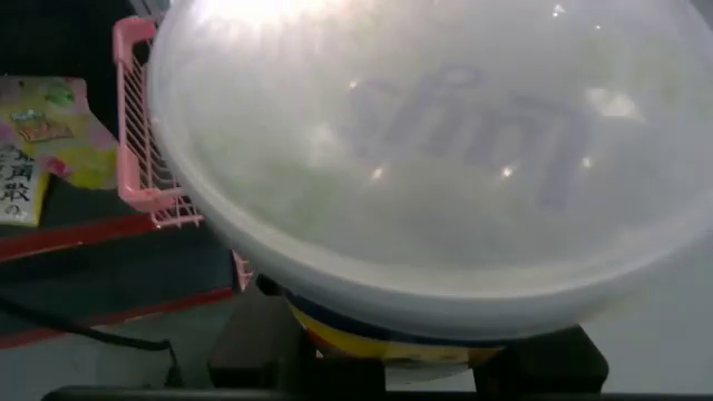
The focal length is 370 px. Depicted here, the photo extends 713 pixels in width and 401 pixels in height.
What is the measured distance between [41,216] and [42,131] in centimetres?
17.1

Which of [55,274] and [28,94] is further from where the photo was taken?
[55,274]

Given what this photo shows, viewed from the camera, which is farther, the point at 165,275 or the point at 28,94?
the point at 165,275

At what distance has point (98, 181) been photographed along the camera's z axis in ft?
2.00

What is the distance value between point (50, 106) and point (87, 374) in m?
0.83

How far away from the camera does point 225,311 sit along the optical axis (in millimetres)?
1064

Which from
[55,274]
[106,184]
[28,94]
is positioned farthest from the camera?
[55,274]

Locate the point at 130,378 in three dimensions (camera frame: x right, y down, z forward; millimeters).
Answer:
(-611, 485, 996)

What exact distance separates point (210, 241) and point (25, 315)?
473 mm

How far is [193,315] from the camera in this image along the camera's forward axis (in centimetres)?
105.4

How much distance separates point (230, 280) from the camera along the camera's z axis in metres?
0.99

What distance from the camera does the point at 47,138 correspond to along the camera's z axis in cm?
53.6

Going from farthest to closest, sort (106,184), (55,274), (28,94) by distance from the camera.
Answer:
(55,274)
(106,184)
(28,94)

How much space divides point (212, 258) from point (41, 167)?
19.20 inches

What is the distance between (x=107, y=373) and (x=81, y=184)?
673mm

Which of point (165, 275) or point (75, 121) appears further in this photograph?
point (165, 275)

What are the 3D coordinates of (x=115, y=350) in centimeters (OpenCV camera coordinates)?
(-66.9, 41.8, 101.9)

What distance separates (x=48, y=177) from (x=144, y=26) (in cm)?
32.8

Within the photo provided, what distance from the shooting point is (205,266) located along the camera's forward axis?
0.99 m

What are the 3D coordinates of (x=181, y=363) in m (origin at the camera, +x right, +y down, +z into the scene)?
(-0.489, 0.459, 1.027)

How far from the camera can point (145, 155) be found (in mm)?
457

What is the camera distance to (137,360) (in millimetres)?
1015

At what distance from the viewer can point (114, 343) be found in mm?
1006
